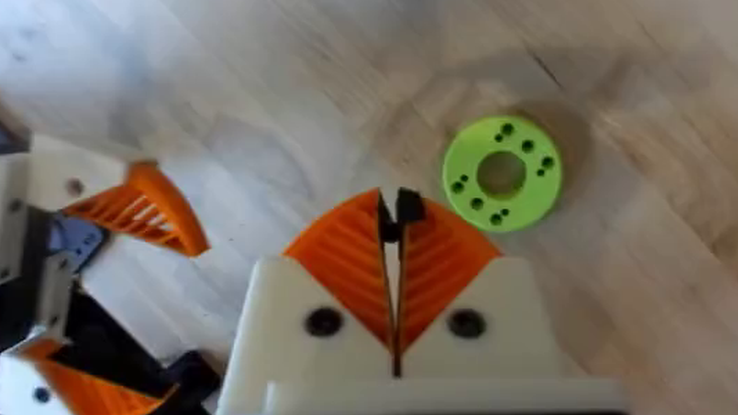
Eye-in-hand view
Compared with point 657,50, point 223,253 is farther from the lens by 0.09m.
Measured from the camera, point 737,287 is 0.39m away.
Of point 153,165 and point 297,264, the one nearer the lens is point 297,264.
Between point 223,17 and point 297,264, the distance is 0.34m.
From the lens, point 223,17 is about 0.42m away.
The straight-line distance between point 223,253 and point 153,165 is 0.19m.
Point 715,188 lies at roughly 0.38m from the camera.
